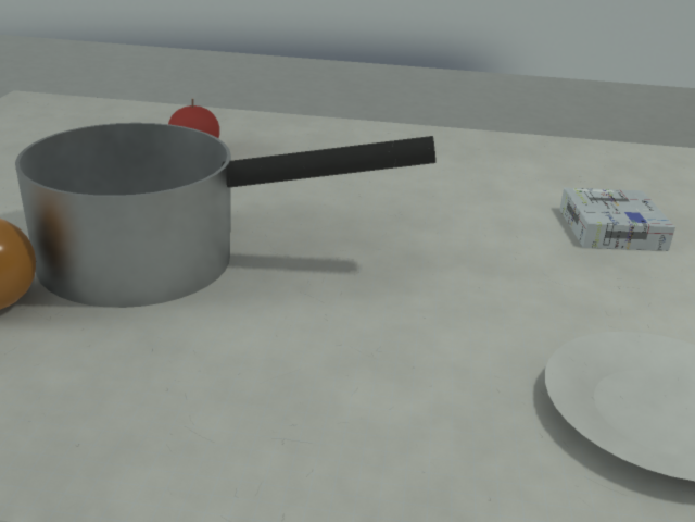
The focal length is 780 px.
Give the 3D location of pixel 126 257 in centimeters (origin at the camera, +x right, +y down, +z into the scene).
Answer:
(-16.7, -0.3, 58.4)

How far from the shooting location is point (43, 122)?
38.61 inches

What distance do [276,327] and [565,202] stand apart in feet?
1.187

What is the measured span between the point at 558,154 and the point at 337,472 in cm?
62.9

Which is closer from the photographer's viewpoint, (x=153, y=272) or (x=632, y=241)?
(x=153, y=272)

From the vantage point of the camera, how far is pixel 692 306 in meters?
0.653

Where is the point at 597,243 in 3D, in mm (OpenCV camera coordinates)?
(236, -17, 737)

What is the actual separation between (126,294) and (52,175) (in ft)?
0.497

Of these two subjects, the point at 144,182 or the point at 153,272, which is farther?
the point at 144,182

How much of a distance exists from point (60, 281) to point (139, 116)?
464mm

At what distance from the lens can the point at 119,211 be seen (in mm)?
565

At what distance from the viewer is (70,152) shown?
0.684 m

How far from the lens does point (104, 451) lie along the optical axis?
463mm

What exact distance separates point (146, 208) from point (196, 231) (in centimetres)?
4.9

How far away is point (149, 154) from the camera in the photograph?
2.355 feet

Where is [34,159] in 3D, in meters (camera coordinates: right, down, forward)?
(-0.262, -0.085, 0.646)

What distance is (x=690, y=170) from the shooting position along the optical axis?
94.2 cm

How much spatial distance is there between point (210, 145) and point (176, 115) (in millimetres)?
213

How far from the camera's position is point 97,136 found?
696mm

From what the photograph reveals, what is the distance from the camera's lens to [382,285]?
2.155 ft
